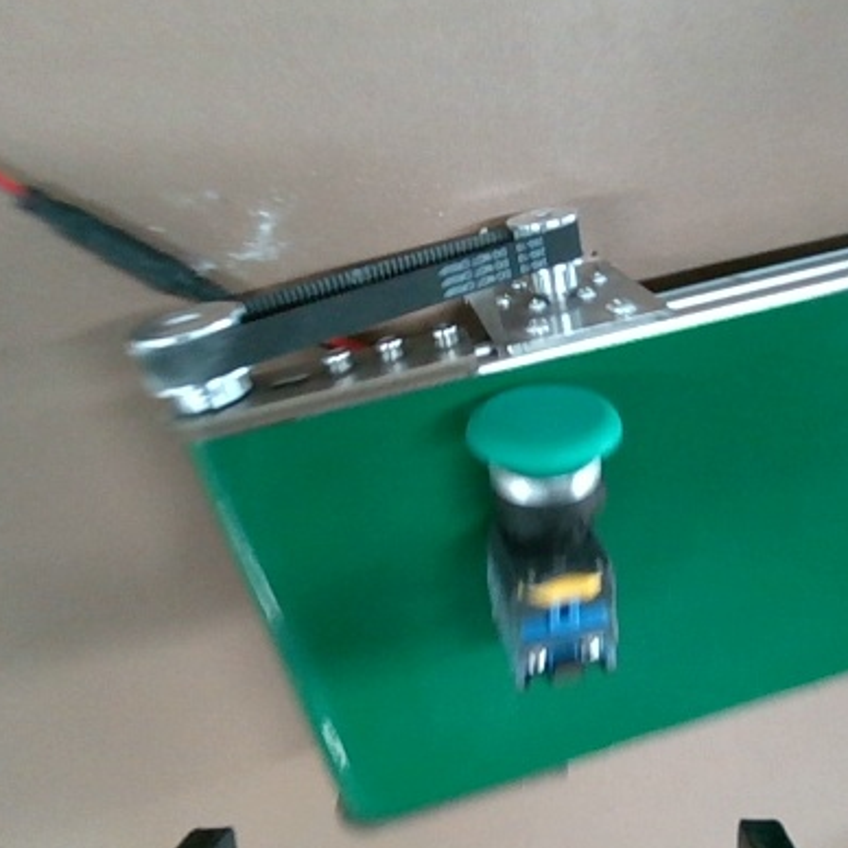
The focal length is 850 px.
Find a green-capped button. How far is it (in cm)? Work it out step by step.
Location: (536, 431)
Edge pixels: (466, 430), (621, 430)
Size in pixels = 621 - 466 = 155 px
Physical size: about 4.1 cm
Distance = focal length * physical size / size in pixels = 850 * 4.1 / 155 = 22.5 cm
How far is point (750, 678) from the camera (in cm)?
29.8
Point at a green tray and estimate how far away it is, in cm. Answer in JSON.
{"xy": [798, 460], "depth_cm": 26.0}
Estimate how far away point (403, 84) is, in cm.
24.6
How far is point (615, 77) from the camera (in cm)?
26.0
